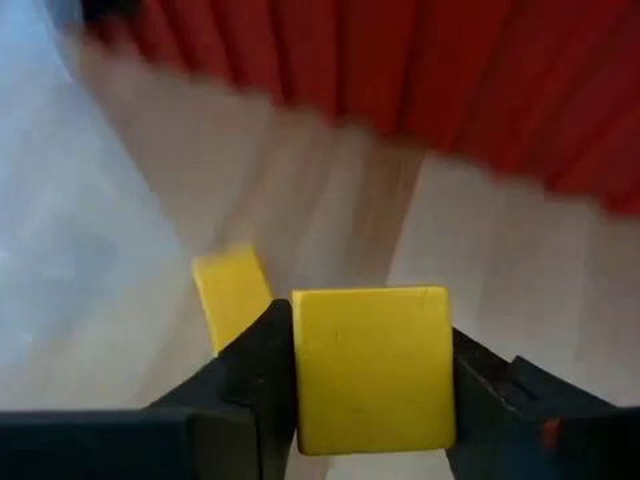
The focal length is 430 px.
Give me the depth of point (411,279).
Answer:
21.8 centimeters
Give me the depth of point (391,299).
Answer:
8.1 centimeters
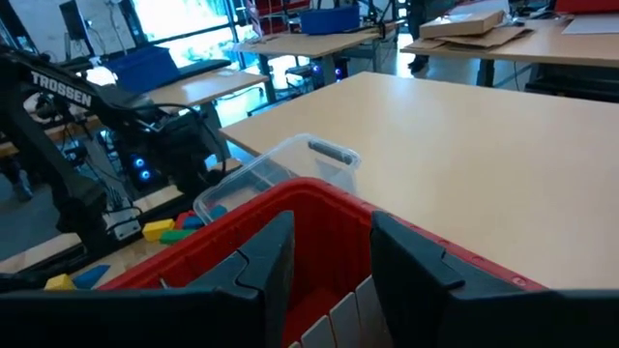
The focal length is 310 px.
Give me the depth of point (616,248).
Answer:
43.9 centimeters
Give me the depth of point (556,239).
Answer:
47.0 centimeters
